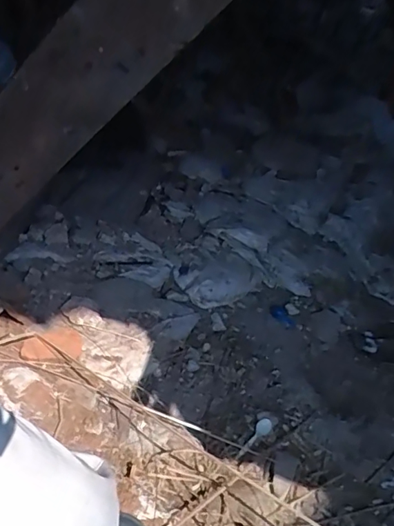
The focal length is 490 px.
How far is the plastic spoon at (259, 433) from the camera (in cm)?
132.6
